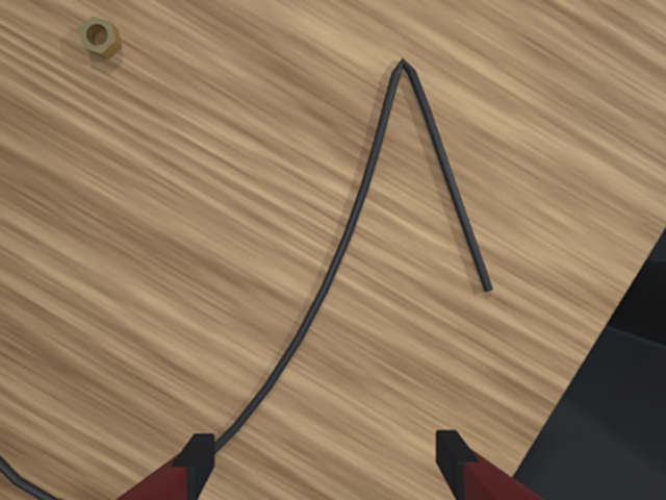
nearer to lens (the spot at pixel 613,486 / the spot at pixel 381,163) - the spot at pixel 381,163
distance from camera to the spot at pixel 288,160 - 245 mm
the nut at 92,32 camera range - 239 mm
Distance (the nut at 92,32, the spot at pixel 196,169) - 83 mm
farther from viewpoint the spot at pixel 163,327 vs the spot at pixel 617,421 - the spot at pixel 617,421
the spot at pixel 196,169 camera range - 245 mm
